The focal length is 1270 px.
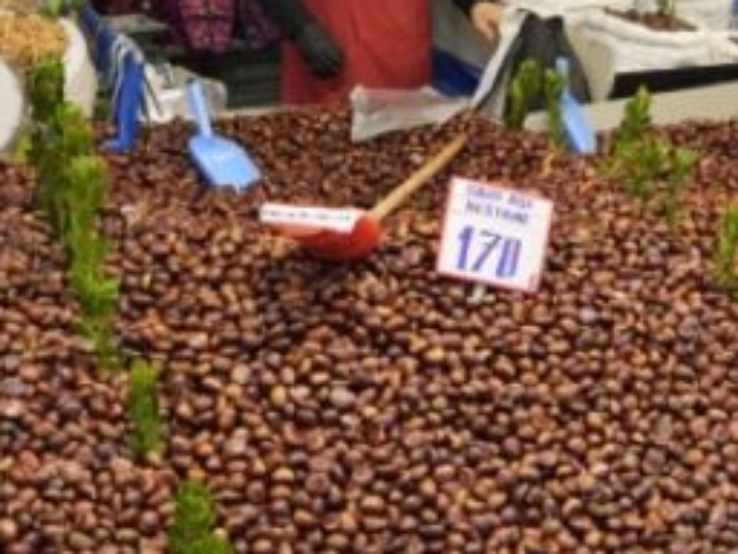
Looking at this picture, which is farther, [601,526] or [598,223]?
[598,223]

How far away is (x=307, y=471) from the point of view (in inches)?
74.3

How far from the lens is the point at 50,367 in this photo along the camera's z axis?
1.95 meters

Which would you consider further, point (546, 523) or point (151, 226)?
point (151, 226)

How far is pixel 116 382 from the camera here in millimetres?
1956

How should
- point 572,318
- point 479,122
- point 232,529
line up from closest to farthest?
1. point 232,529
2. point 572,318
3. point 479,122

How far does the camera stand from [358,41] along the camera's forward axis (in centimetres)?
418

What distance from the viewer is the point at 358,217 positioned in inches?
82.7

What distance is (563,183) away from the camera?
103 inches

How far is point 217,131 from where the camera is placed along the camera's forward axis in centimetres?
313

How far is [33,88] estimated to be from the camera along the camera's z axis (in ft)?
7.88

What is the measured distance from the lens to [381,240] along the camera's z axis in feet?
7.22

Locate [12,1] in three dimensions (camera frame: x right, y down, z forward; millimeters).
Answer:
(-953, -743, 3560)

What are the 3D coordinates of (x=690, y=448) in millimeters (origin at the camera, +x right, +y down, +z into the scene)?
(526, 281, 2033)

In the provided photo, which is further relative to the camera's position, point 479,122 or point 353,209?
point 479,122

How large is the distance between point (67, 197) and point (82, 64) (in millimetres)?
1096

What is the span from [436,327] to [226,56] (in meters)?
5.24

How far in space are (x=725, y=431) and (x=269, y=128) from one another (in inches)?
57.3

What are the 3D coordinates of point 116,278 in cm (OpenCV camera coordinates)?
(-40, 0, 209)

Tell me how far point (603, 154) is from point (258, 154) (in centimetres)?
79

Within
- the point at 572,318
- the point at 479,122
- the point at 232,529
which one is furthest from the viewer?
the point at 479,122

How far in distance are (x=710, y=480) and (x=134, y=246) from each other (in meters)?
1.04

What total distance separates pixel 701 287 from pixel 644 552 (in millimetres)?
660
